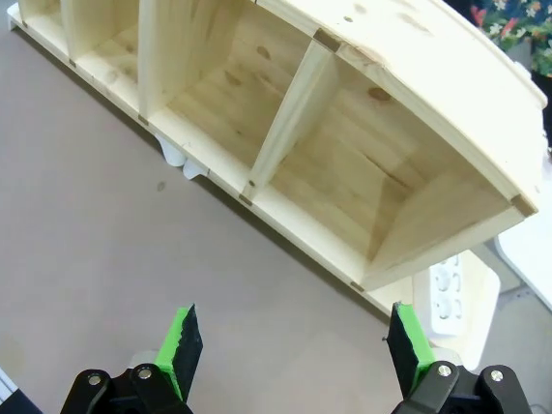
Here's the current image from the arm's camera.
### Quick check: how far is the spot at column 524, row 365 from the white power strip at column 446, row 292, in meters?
1.931 meters

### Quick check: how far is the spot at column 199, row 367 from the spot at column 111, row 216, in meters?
0.240 meters

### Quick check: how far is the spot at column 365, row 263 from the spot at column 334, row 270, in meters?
0.046 meters

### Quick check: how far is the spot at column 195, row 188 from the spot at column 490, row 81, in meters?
0.414 meters

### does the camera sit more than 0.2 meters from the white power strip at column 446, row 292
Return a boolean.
true

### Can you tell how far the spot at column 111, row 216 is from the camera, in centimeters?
46.0 centimeters

